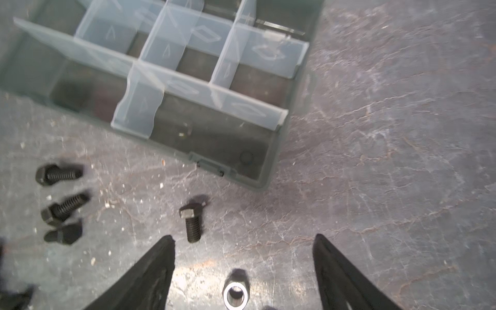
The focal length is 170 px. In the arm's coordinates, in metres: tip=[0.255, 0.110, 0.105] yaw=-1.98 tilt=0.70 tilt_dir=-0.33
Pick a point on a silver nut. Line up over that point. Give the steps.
Silver nut: pixel (235, 295)
Where the gripper would land: (247, 220)
Offset right in the image: about -0.012 m
Offset up in the image: about -0.065 m
Image right, in the arm's axes = (cos(yaw), sin(yaw)) = (cos(-1.98), sin(-1.98)) = (-0.398, -0.917)
Image up, in the arm's axes = (-sin(yaw), cos(yaw)) = (0.917, -0.398)
Move = offset right * image right + offset up * image up = -0.012 * (-0.398, -0.917) + (-0.065) * (0.917, -0.398) = (-0.055, 0.037) m
Goal = tip + move = (0.255, 0.110) + (-0.055, 0.037) = (0.200, 0.147) m
Length of the move = sqrt((-0.055)^2 + 0.037^2) = 0.066 m
Lined up to begin with (within 0.02 m)? 0.066 >= 0.02, so no
